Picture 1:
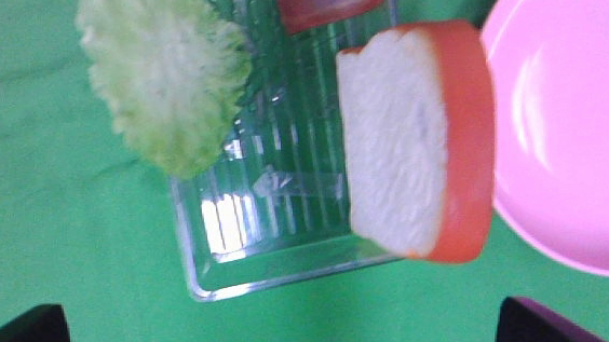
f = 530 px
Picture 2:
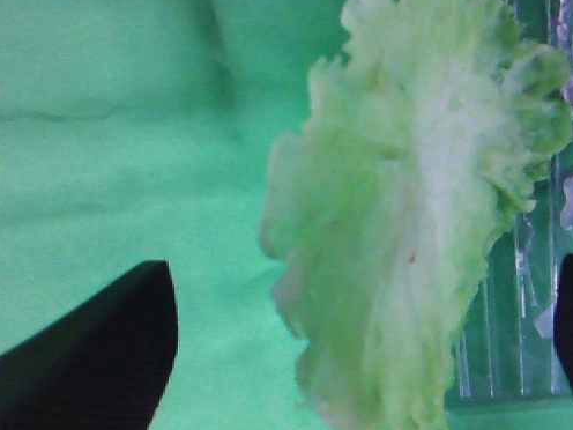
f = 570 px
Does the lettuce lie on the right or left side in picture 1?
Left
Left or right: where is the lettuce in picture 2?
Right
